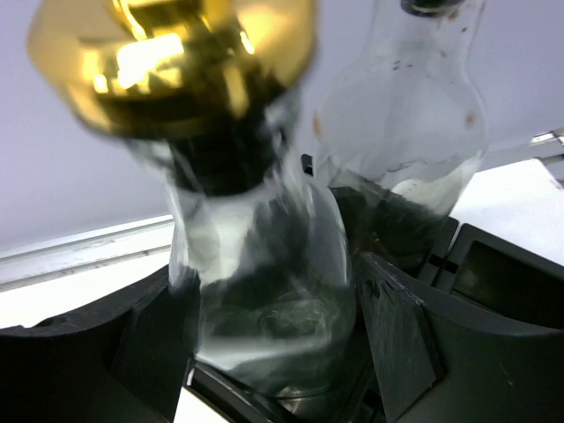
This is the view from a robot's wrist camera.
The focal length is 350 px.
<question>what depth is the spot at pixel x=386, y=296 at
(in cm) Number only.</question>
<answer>10.8</answer>
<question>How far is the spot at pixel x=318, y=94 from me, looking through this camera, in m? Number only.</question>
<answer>0.263</answer>
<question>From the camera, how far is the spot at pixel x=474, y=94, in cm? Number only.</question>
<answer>28.8</answer>
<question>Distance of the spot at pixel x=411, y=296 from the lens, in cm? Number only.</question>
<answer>9.0</answer>
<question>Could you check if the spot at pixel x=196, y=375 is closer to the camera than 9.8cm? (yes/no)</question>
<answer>No</answer>
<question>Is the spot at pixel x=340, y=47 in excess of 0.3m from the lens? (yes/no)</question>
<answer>No</answer>
